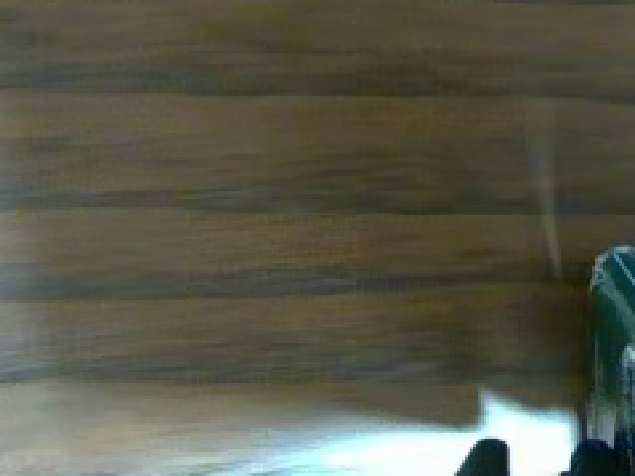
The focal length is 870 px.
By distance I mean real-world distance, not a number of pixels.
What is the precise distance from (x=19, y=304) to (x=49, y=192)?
13mm

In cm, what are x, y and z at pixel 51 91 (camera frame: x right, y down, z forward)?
(-2.6, -1.5, 9.5)

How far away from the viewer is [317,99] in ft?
0.309

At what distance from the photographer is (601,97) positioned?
0.092 metres

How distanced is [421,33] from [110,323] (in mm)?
46

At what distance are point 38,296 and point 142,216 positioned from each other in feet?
0.046

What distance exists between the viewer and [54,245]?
0.100 m

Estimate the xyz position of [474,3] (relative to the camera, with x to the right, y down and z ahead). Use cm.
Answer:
(1.7, -2.5, 9.0)

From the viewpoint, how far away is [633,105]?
3.62 inches

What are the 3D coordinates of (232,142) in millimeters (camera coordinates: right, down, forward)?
(-8, -10, 96)

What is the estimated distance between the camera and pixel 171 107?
0.095 meters

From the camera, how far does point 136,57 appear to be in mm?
93

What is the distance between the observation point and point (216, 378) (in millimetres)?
104

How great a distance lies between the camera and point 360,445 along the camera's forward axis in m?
0.106

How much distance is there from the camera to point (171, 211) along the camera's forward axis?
0.098 m

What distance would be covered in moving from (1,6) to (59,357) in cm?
3.7
